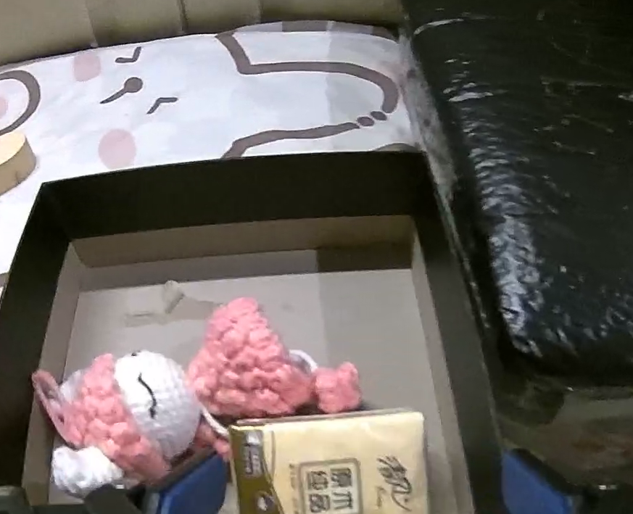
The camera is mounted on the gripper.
The distance of the spot at pixel (44, 307) from the black open box at (14, 287) is about 2.8 cm.
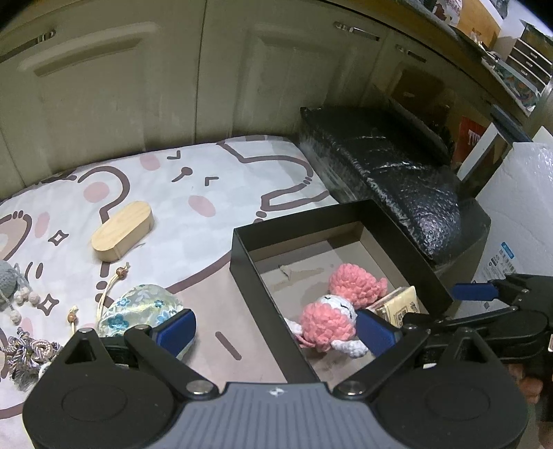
The distance of the cartoon-print mat at (193, 179) from the wooden oval case at (123, 229) is about 13.9 cm.
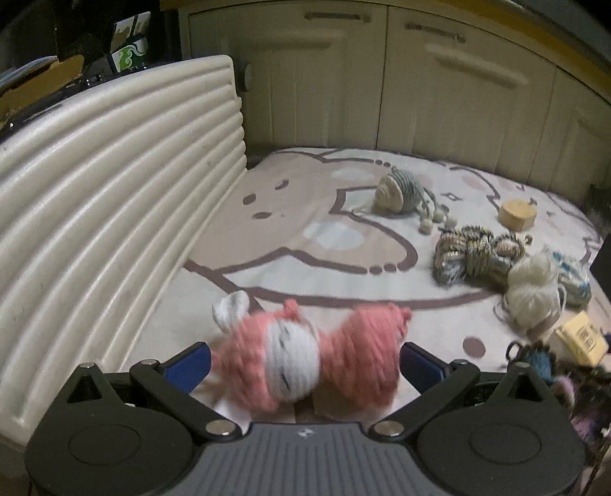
The distance of the ribbed cream headboard at (107, 213) from the spot at pixel (343, 337) is about 18.3 cm.
